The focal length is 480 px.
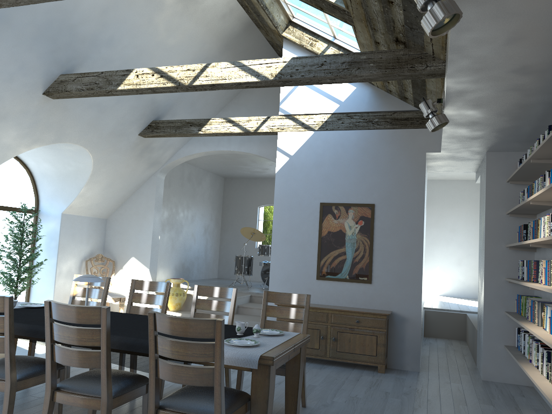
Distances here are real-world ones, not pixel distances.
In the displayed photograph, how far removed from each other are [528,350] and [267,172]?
859 centimetres

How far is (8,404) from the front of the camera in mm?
3071

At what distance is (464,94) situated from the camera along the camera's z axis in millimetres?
3942

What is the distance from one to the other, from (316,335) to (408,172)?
241 cm

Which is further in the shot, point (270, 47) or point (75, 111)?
point (270, 47)

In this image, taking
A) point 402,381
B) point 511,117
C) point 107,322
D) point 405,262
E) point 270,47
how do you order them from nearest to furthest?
point 107,322 < point 511,117 < point 402,381 < point 405,262 < point 270,47

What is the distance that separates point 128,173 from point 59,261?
1.85 metres

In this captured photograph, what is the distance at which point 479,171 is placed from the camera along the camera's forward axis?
6795mm

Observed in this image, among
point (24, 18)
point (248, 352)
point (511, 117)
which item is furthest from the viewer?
point (24, 18)

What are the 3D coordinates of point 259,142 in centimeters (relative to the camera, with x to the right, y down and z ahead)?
(-29, -112, 830)

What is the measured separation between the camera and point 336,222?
254 inches

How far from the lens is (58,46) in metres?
5.35

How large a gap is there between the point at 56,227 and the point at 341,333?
509 cm

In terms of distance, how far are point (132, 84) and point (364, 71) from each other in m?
2.57

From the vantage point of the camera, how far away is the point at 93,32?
549 centimetres

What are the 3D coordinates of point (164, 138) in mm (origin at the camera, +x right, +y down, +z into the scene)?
(-1902, -1165, 8170)

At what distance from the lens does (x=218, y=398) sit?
8.59ft

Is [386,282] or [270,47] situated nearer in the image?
[386,282]

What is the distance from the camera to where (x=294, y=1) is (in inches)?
244

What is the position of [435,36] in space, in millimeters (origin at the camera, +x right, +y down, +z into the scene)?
(861, -919, 2584)

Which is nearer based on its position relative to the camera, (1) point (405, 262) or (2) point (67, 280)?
(1) point (405, 262)

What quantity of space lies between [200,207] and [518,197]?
854 cm

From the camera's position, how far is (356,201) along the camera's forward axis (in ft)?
21.0
